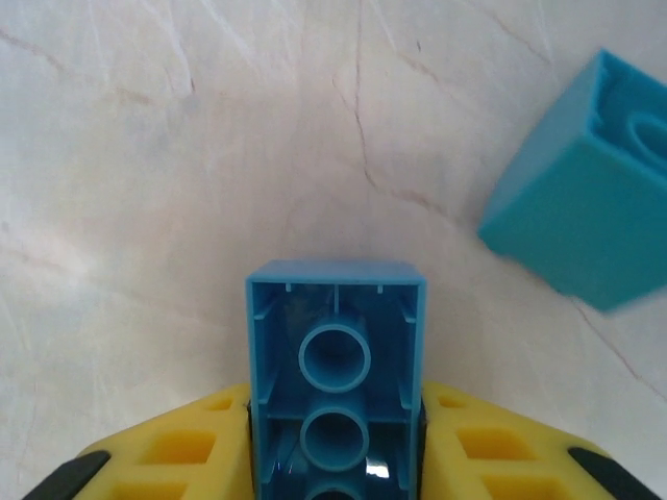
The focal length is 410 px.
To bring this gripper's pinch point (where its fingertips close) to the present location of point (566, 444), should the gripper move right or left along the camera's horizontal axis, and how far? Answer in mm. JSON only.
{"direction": "right", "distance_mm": 35}

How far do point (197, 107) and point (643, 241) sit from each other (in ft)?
0.307

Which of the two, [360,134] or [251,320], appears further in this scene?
[360,134]

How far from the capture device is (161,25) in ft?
0.313

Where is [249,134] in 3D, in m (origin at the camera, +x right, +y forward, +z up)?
(-0.019, 0.096, 0.027)

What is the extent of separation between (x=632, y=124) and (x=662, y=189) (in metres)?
0.015

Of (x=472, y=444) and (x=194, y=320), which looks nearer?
(x=472, y=444)

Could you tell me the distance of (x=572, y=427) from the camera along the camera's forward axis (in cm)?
9.6

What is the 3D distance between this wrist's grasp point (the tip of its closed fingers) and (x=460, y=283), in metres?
0.040

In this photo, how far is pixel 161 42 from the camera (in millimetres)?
96

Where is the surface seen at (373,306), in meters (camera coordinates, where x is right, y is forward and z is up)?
(0.009, 0.082, -0.011)

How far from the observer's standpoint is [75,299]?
0.352 feet

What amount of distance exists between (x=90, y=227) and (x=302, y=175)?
0.186ft

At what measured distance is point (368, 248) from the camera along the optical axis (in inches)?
3.80

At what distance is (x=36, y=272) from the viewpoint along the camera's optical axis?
0.107 metres

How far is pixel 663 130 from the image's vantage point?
6.8cm

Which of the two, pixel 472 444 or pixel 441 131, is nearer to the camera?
pixel 472 444

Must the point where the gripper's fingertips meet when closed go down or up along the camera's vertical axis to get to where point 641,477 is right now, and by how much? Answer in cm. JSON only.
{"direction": "down", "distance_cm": 1.8}

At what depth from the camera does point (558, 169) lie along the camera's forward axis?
0.065 metres

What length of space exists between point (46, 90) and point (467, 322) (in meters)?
0.117

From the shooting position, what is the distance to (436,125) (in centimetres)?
9.1

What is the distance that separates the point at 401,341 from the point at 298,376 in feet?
0.072

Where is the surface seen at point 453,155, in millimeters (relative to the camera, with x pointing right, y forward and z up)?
(28, 92, 22)

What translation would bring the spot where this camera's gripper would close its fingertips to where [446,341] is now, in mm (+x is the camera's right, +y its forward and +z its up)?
(27, 4, 14)
